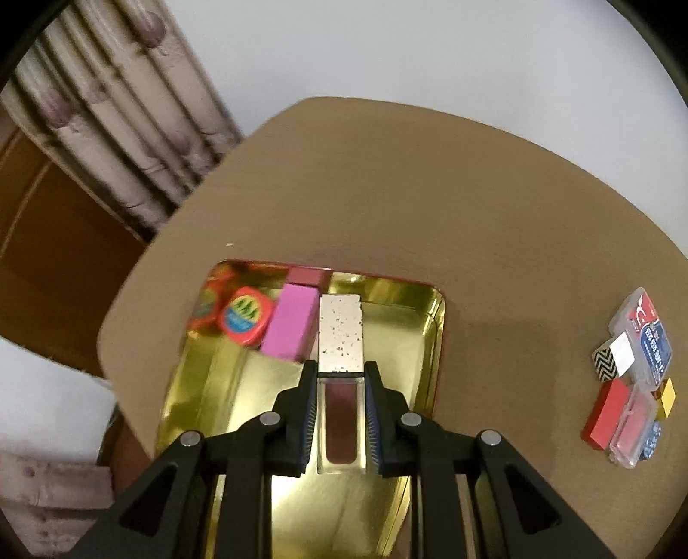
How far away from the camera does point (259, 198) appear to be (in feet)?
0.96

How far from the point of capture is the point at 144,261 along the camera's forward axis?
28.9 cm

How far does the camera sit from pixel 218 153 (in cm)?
60.0

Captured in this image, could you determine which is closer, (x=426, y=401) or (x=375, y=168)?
(x=426, y=401)

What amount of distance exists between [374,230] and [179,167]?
1.973ft

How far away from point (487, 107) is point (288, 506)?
51.3 centimetres

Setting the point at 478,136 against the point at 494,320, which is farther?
the point at 478,136

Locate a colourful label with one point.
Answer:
(245, 314)

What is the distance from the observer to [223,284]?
222 millimetres

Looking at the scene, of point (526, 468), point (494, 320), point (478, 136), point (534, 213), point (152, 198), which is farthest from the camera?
point (152, 198)

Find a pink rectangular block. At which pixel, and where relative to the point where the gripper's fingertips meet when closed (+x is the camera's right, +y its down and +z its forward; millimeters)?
(292, 324), offset (-37, -14, 63)

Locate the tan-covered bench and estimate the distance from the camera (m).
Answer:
(387, 193), 0.265 m

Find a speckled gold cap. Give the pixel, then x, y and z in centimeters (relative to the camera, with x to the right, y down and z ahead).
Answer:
(342, 370), at (0.1, 3.3, 11.2)

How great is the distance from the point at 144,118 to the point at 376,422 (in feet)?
2.32

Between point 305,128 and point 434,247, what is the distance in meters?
0.29

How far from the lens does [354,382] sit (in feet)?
0.36

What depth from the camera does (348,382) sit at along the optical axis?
11.0cm

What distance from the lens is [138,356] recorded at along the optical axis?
0.747 feet

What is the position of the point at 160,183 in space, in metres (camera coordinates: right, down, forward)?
(-0.449, -0.277, 0.507)

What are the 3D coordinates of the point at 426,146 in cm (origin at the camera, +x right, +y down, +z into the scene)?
(11.3, -19.3, 29.4)

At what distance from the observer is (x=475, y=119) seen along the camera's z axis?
297mm
